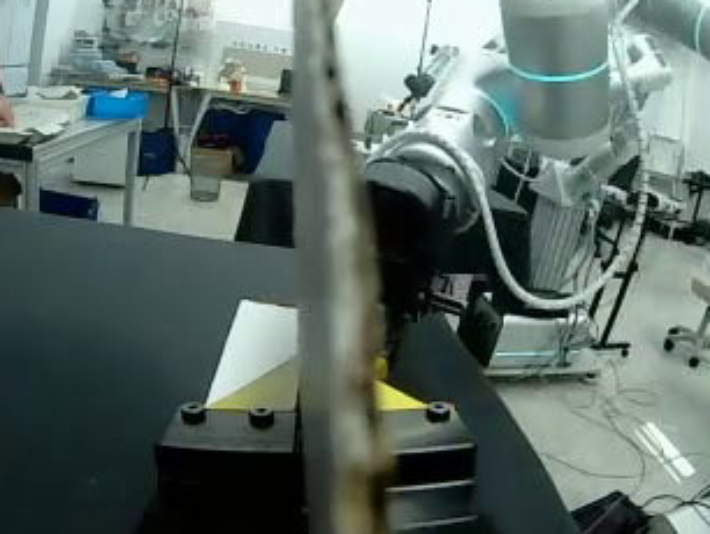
Input: how far away is the point at <87, 272> from the camera in this shot
(in mm)
Output: Roughly 523 mm.
Input: Which one's further back, the point at <680, 456> or the point at <40, 242>?
Output: The point at <680, 456>.
Input: From where this photo was taken, how far away is the point at <45, 177>? (in mm)
Output: Roughly 3053 mm.
Input: Is the point at <138, 388> further back in the scene than the point at <52, 258>? Answer yes or no.
Output: No.
Input: Tell me the distance between the camera and the point at <632, 393>. (in mm)
Output: Roughly 1829 mm.
Input: Give the 3D distance separating the point at <45, 177> and the point at <138, 388>. (in mm)
Output: Roughly 3488 mm.
